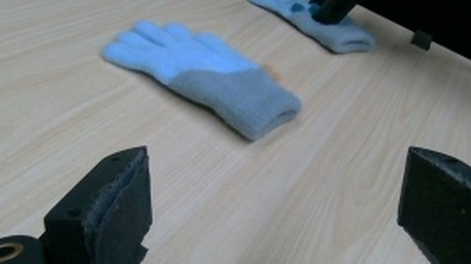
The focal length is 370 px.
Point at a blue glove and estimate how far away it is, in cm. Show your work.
Position in the image: (190, 60)
Edge pixels: (130, 31), (290, 119)
Span in the image = √((290 − 130)² + (119 − 31)²) = 183 px
Actual span ≈ 13.2 cm
Distance from the camera = focal length × actual span ÷ span in the image = 370 × 13.2 ÷ 183 = 26.7 cm
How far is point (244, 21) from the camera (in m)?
0.34
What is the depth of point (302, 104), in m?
0.27
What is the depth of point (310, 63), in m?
0.32
